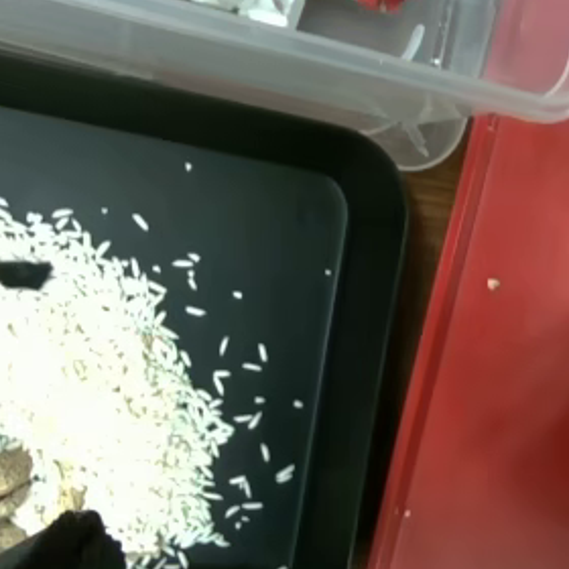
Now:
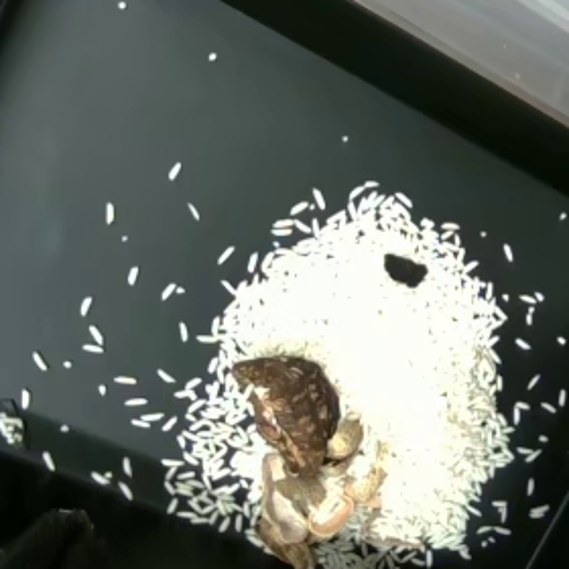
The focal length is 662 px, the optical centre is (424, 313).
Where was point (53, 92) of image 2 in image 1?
out of view
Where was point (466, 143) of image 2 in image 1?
[44, 120]
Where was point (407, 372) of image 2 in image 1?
[70, 379]
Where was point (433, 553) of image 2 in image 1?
[185, 553]
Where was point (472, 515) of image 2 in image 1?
[212, 500]
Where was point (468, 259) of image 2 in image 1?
[97, 241]
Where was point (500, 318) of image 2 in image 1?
[159, 291]
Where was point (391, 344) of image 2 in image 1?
[39, 356]
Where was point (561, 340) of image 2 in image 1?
[238, 294]
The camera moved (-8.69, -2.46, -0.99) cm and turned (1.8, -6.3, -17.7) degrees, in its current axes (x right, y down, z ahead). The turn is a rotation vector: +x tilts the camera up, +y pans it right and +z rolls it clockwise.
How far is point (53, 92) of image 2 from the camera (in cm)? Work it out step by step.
Same point in image 1: out of view, so can't triangulate
Depth ~ 20.1 cm
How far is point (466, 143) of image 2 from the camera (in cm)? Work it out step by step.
Same point in image 1: (44, 120)
Lens distortion: small
With the camera's turn undone = (44, 120) rotated by (-1.8, 6.3, 17.7) degrees = (205, 62)
Shift in x = 205 - 466 = -261 px
Pixels from centre = 205 - 424 = -219 px
Depth = (focal length * move right - pixels from centre * move ahead) / shift = (662 * (-8.69) - (-219) * (-0.99)) / (-261) = (-5752.78 - 216.81) / (-261) = -5969.59 / (-261) = 22.9 cm
